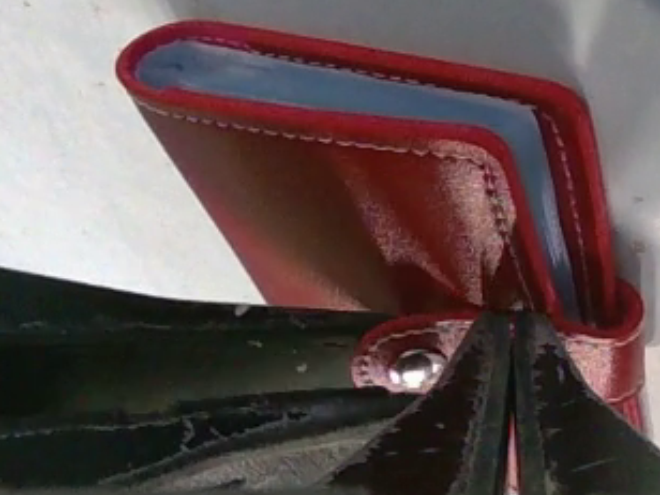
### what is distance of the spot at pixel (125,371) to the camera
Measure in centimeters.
14.1

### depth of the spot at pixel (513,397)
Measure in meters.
0.108

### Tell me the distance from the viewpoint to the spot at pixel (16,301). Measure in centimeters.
13.7

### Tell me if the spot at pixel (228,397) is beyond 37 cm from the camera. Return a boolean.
False

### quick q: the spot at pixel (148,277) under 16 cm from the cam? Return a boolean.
False

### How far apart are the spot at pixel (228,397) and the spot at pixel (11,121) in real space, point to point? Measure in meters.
0.122

